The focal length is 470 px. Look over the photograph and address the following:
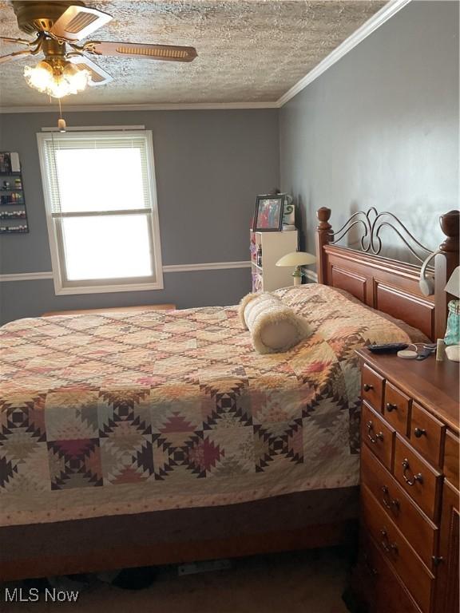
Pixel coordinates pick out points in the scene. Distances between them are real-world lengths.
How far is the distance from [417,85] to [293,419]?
1653mm

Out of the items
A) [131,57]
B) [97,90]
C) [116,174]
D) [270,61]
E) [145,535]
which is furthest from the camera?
[116,174]

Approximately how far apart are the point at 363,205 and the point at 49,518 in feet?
7.76

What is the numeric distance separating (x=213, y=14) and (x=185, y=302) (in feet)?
9.92

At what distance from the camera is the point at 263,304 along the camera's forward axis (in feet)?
7.98

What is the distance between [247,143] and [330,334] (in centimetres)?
330

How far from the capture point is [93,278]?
4926 millimetres

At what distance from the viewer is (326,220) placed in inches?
123

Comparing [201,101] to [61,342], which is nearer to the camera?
[61,342]

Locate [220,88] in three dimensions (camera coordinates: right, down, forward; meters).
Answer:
(-0.09, -1.89, 4.06)

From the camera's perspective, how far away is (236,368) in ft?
6.64

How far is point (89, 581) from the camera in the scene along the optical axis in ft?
6.31

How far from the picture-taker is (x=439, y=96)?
2.02 metres

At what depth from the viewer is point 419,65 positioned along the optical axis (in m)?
2.16

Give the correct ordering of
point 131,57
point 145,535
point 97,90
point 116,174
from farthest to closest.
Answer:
point 116,174
point 97,90
point 131,57
point 145,535

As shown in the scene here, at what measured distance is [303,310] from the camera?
8.00ft

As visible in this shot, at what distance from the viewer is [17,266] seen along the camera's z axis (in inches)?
187

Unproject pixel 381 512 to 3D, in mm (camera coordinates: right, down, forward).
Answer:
(504, 685, 1559)

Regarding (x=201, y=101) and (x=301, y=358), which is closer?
(x=301, y=358)

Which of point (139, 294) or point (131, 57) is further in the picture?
point (139, 294)

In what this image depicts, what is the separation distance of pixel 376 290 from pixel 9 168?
12.6ft

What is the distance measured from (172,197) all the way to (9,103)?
5.60 feet

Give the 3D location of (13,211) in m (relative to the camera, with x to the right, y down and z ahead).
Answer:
(-2.14, -0.94, 4.63)
